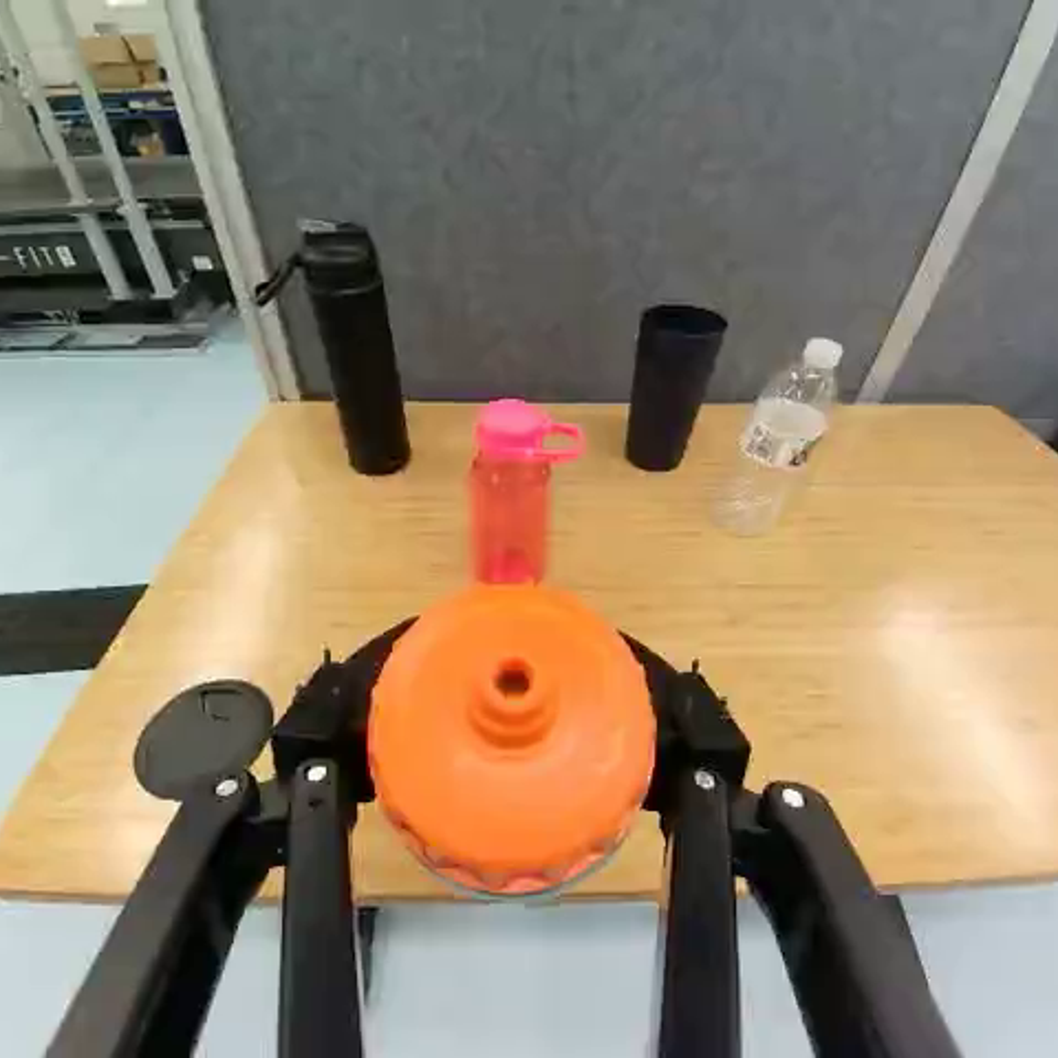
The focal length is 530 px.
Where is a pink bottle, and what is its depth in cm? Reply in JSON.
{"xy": [510, 519], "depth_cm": 42.8}
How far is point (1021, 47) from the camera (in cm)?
52.0
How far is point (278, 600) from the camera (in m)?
0.48
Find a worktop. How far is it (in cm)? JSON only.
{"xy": [931, 620], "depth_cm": 47.8}
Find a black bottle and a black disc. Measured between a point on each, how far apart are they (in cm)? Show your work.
Black bottle: pixel (362, 364), depth ≈ 53.8 cm
Black disc: pixel (206, 739), depth ≈ 38.3 cm
Difference in the image plane ≈ 33.7 cm
Depth difference = 53.8 - 38.3 = 15.5 cm
Straight-line distance = sqrt(difference in the image plane^2 + depth difference^2) = sqrt(33.7^2 + 15.5^2) = 37.1 cm
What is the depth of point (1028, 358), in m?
0.75
